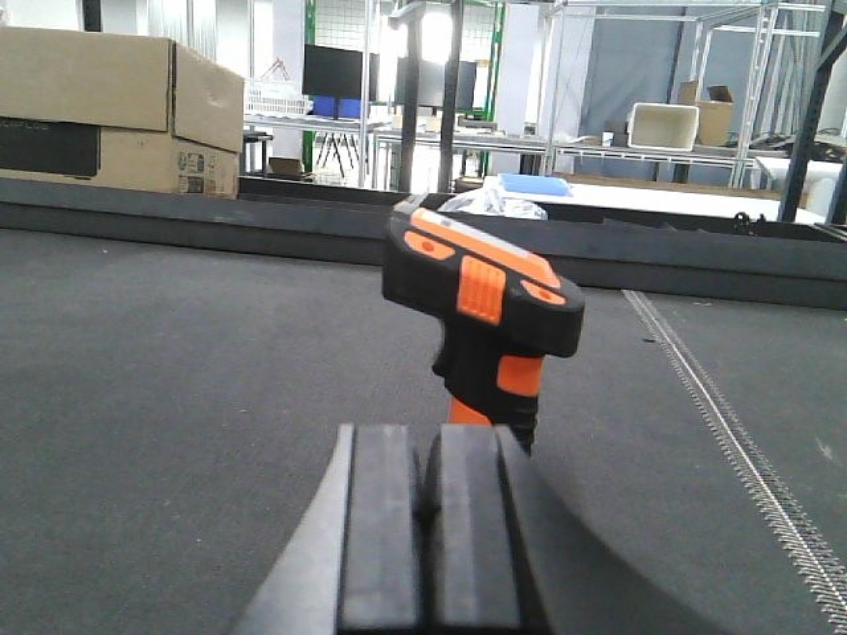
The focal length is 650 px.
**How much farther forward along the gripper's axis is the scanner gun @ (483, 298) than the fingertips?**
17.7 cm.

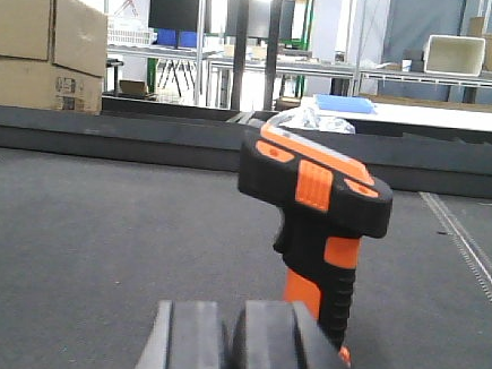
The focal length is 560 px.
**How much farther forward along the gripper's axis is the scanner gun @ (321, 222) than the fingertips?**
21.5 cm.

